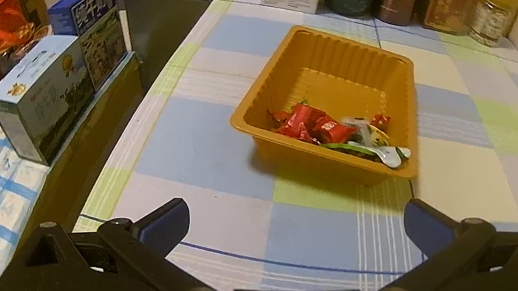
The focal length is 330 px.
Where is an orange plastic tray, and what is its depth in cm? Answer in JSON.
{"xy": [346, 77], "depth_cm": 55.8}
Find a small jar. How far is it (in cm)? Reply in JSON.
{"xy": [493, 8], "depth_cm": 70.8}
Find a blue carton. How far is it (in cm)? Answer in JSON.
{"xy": [88, 14], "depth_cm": 73.0}
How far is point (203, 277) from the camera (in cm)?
28.7
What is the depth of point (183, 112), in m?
0.448
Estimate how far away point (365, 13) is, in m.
0.770
